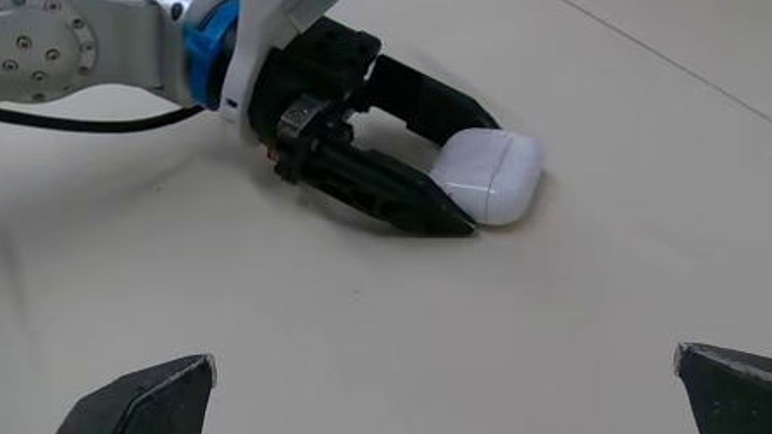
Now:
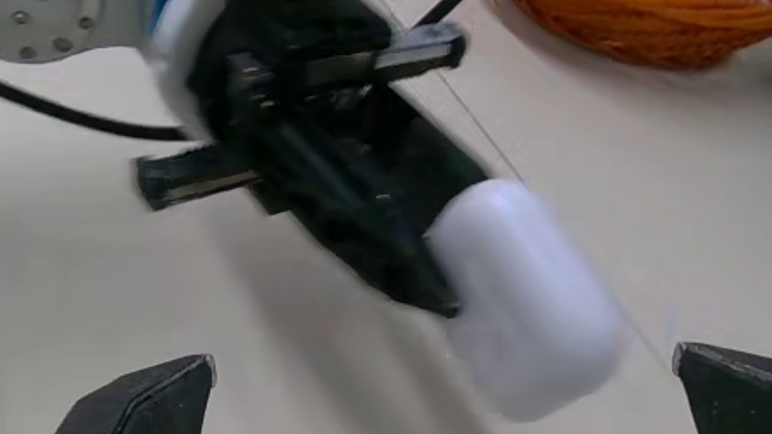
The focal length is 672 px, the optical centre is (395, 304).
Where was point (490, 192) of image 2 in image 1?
moved
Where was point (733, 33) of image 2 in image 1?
out of view
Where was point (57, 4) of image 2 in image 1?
moved
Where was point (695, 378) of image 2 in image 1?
on the gripper
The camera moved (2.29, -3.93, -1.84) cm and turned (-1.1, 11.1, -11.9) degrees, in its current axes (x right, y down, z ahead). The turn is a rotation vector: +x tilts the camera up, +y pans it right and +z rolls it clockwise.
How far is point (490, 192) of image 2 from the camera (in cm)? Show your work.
Same point in image 1: it moved, so can't triangulate
Depth by eye ~ 15.7 cm
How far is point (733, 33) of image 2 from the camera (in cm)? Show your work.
Same point in image 1: out of view, so can't triangulate
Depth by eye ~ 46.7 cm
